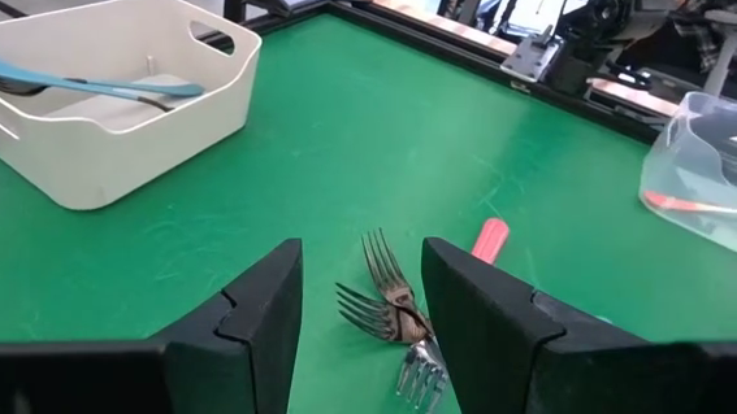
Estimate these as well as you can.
distance from fingertips to the pink handle seen at (495, 227) (centimetres): 25.9
range to the white bin seen at (89, 146) from gripper tips (centimetres): 21.7
